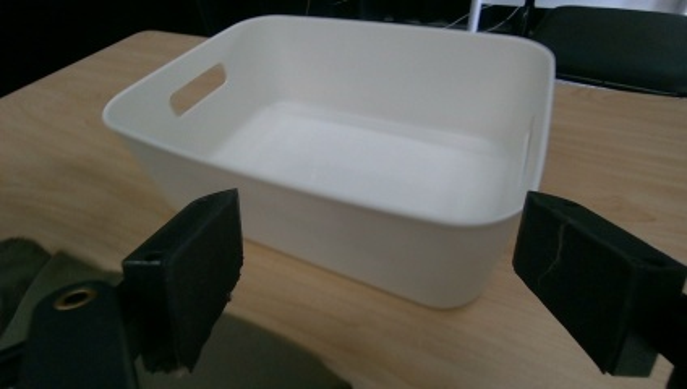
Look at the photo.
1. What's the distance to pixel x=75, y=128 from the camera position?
40.7 centimeters
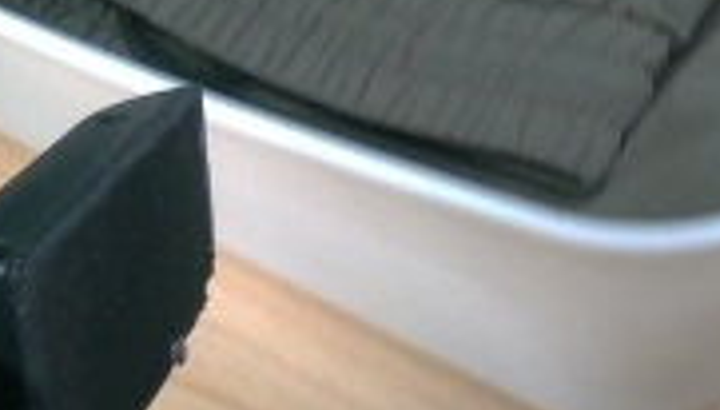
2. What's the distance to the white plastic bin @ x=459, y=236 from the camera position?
12.5 centimeters
